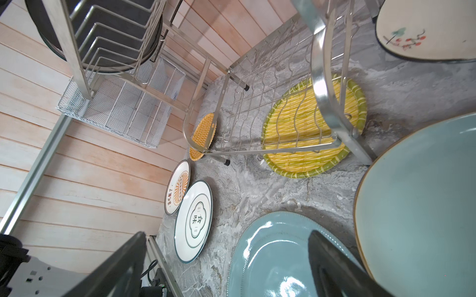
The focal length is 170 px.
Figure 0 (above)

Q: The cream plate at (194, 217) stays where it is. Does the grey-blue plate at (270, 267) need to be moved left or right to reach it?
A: left
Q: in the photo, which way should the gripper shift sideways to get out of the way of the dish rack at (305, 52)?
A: left
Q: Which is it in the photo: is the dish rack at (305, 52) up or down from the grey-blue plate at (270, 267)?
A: up
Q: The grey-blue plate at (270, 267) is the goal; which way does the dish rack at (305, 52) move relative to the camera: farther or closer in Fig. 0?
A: closer
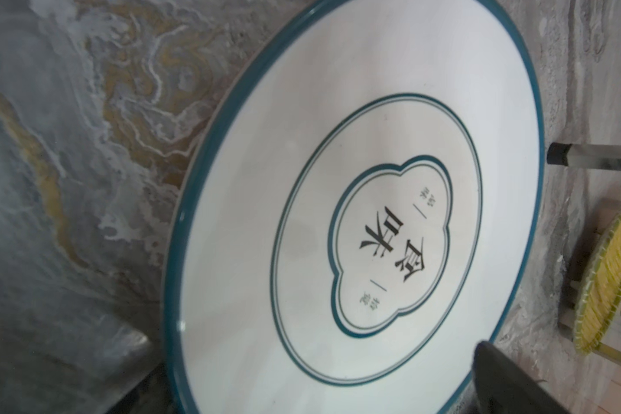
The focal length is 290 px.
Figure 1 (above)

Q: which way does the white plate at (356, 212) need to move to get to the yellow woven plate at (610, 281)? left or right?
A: right
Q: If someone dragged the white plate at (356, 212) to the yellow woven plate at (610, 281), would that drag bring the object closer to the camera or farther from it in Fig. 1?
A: farther
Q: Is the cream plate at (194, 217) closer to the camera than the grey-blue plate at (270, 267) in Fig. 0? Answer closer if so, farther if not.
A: farther
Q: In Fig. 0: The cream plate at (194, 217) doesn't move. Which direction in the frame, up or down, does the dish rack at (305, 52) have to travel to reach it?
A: down
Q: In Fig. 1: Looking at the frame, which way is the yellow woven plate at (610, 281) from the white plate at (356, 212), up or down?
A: down
